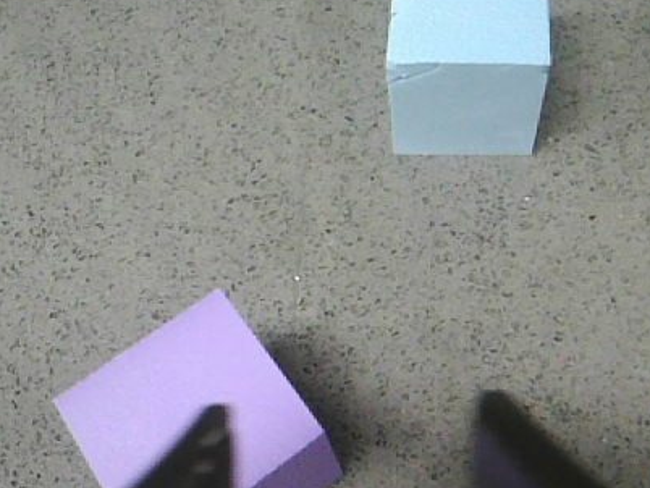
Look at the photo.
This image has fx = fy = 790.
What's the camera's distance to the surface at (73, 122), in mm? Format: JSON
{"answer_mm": 372}

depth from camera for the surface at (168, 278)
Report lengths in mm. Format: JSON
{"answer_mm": 330}

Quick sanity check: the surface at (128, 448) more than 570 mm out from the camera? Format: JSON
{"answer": false}

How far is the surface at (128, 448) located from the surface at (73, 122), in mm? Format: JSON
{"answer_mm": 187}

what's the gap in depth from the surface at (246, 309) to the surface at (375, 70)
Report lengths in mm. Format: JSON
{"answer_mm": 49}

